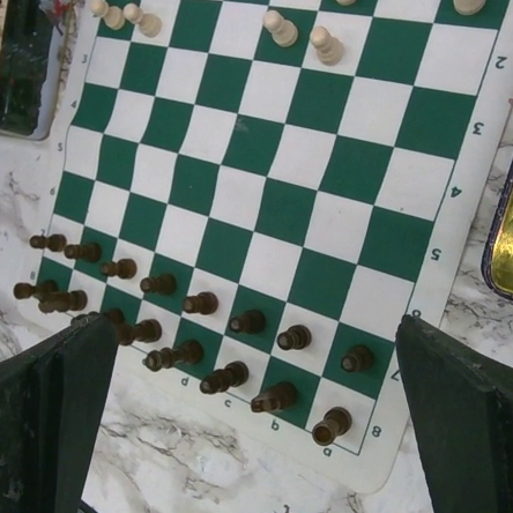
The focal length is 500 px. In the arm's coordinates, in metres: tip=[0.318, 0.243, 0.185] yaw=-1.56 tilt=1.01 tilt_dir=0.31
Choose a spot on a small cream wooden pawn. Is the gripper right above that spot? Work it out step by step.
Small cream wooden pawn: at (283, 29)
Spot straight below the gripper: (382, 312)
Offset right in the picture ≈ -0.051 m
Offset up in the picture ≈ 0.178 m
Picture right, in the arm's axes = (cos(yaw), sin(yaw)) = (cos(-1.56), sin(-1.56)) = (0.011, -1.000)
Picture up, in the arm's axes = (-sin(yaw), cos(yaw)) = (1.000, 0.011)
Move = offset right × picture right + offset up × picture up = -0.051 × (0.011, -1.000) + 0.178 × (1.000, 0.011) = (0.177, 0.053) m
New position = tip + move = (0.318, 0.243) + (0.177, 0.053) = (0.495, 0.296) m
Length of the move = √(0.177² + 0.053²) = 0.185 m
Lined up (within 0.02 m)? 0.185 ≥ 0.02, so no
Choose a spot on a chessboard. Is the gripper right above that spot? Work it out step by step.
Chessboard: at (273, 155)
Spot straight below the gripper: (382, 312)
Offset right in the picture ≈ -0.068 m
Offset up in the picture ≈ 0.104 m
Picture right, in the arm's axes = (cos(yaw), sin(yaw)) = (cos(-1.56), sin(-1.56)) = (0.011, -1.000)
Picture up, in the arm's axes = (-sin(yaw), cos(yaw)) = (1.000, 0.011)
Move = offset right × picture right + offset up × picture up = -0.068 × (0.011, -1.000) + 0.104 × (1.000, 0.011) = (0.103, 0.069) m
New position = tip + move = (0.318, 0.243) + (0.103, 0.069) = (0.421, 0.312) m
Length of the move = √(0.103² + 0.069²) = 0.124 m
Lined up (within 0.02 m)? 0.124 ≥ 0.02, so no
